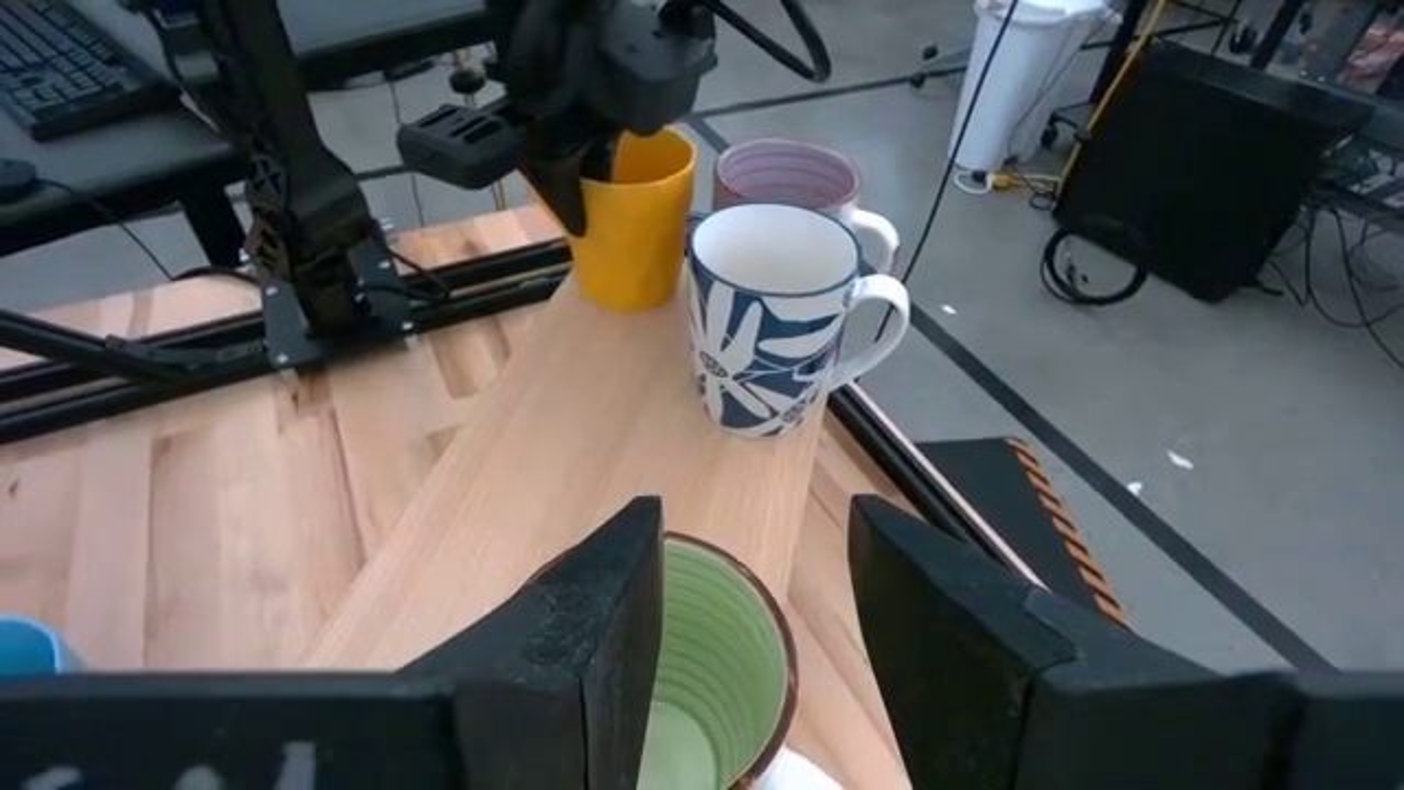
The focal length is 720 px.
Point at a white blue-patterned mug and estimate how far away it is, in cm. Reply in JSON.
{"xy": [777, 288], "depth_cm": 33.3}
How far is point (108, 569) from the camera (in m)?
0.50
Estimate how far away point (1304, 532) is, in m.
1.70
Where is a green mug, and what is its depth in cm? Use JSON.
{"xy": [725, 681], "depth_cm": 24.2}
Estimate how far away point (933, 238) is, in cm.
253.0
